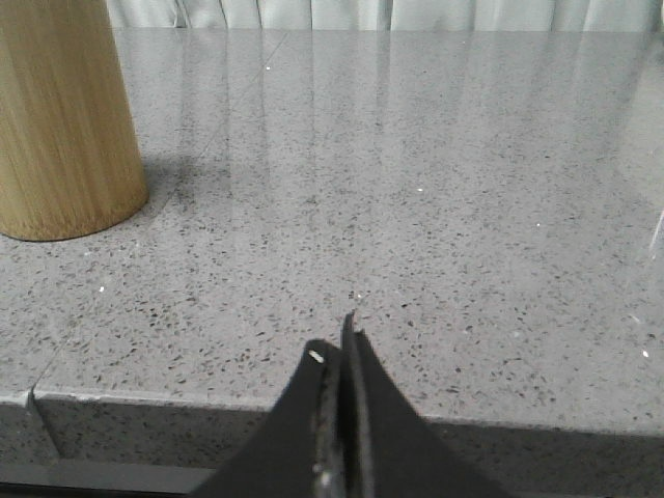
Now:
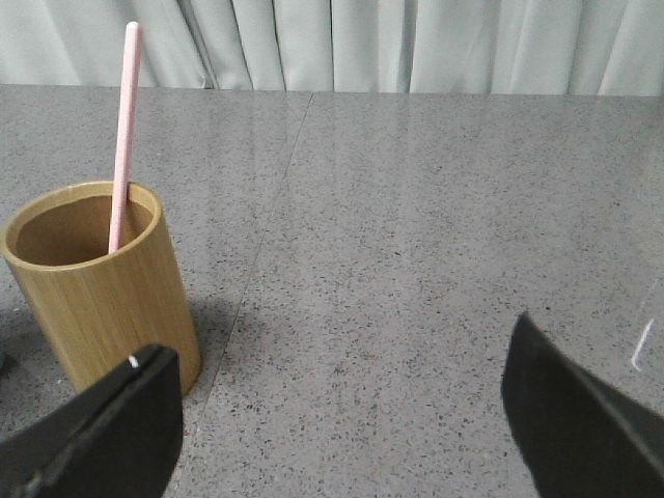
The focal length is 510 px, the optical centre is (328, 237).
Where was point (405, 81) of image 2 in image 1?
[385, 20]
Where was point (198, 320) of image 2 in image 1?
[148, 168]
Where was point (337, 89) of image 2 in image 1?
[315, 27]
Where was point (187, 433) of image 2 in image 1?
[123, 247]
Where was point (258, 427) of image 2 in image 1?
[211, 243]
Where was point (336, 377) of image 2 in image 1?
[307, 206]
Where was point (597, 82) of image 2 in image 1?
[580, 19]
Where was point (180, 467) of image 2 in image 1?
[109, 273]
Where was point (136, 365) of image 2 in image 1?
on the gripper
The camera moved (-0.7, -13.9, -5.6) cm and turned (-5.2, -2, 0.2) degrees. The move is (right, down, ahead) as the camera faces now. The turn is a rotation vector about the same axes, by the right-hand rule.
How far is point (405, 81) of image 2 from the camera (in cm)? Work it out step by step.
Same point in image 1: (385, 20)
Lens distortion: small
Corrected for the turn = (385, 20) rotated by (5.2, 2, -0.2) degrees = (405, -38)
Shift in y = -38 - 81 = -119 px
Pixels from centre = -38 - 237 = -275 px
Depth = (focal length * move down - pixels from centre * move ahead) / shift = (510 * (-13.9) - (-275) * (-5.6)) / (-119) = (-7089 - 1540) / (-119) = -8629 / (-119) = 72.5 cm
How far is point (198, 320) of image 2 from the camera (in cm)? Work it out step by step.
Same point in image 1: (148, 168)
Lens distortion: small
Corrected for the turn = (148, 168) rotated by (5.2, 2, -0.2) degrees = (165, 122)
Shift in y = 122 - 320 = -198 px
Pixels from centre = 122 - 237 = -115 px
Depth = (focal length * move down - pixels from centre * move ahead) / shift = (510 * (-13.9) - (-115) * (-5.6)) / (-198) = (-7089 - 644) / (-198) = -7733 / (-198) = 39.1 cm
